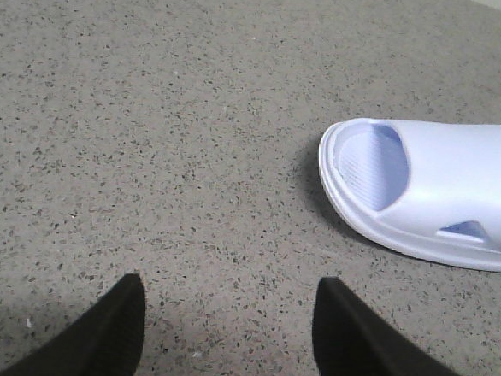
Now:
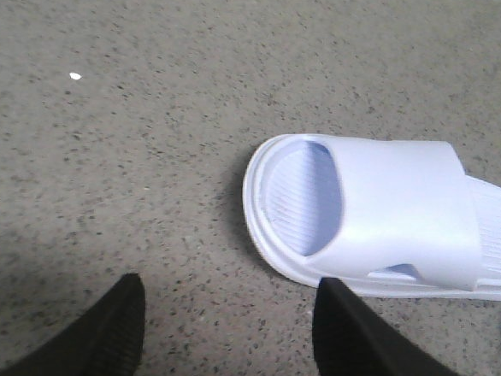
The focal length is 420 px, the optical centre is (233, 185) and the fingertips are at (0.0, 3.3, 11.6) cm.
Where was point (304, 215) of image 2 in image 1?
[373, 182]
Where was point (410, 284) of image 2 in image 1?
[479, 247]
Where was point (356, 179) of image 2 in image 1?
[421, 149]
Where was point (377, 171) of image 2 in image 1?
[440, 144]
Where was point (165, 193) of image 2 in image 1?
[249, 163]
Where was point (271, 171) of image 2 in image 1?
[342, 143]
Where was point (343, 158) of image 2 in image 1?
[407, 134]
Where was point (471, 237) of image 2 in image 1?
out of view
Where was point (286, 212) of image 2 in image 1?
[357, 178]
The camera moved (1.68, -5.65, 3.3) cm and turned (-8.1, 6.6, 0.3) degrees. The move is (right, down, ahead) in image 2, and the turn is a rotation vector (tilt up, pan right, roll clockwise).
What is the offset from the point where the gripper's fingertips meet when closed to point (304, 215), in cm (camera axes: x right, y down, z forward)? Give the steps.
In image 1: (373, 182)
Lens distortion: small
With the camera's turn undone = (373, 182) rotated by (8.1, -6.6, -0.3) degrees = (322, 123)
Disparity in y = 123 - 215 = -92 px
Pixels from centre = 123 - 185 = -62 px
Depth = (focal length × move down - pixels from centre × move ahead) / disparity = (420 × (-5.65) - (-62) × 3.3) / (-92) = (-2373 - (-204.6)) / (-92) = -2168.4 / (-92) = 23.6 cm
Right of the camera = (x - centre x) × depth / focal length = (304 - 233) × 23.6 / 420 = 4.0 cm
Down from the camera = (y - centre y) × depth / focal length = (215 - 185) × 23.6 / 420 = 1.7 cm
From the fingertips = (right, down, depth) - fingertips = (4.0, 1.7, 23.6) - (0.0, 3.3, 11.6) = (4.0, -1.6, 12.0) cm
Would closing now pinch that exact spot? no
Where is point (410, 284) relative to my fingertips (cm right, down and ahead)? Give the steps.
In image 1: (479, 247)
Lens distortion: small
With the camera's turn undone = (479, 247) rotated by (8.1, -6.6, -0.3) degrees = (416, 184)
Disparity in y = 184 - 284 = -100 px
Pixels from centre = 184 - 185 = -1 px
Depth = (focal length × move down - pixels from centre × move ahead) / disparity = (420 × (-5.65) - (-1) × 3.3) / (-100) = (-2373 - (-3.3)) / (-100) = -2369.7 / (-100) = 23.7 cm
Right of the camera = (x - centre x) × depth / focal length = (410 - 233) × 23.7 / 420 = 10.0 cm
Down from the camera = (y - centre y) × depth / focal length = (284 - 185) × 23.7 / 420 = 5.6 cm
From the fingertips = (right, down, depth) - fingertips = (10.0, 5.6, 23.7) - (0.0, 3.3, 11.6) = (10.0, 2.3, 12.1) cm
Would closing now pinch that exact spot? no
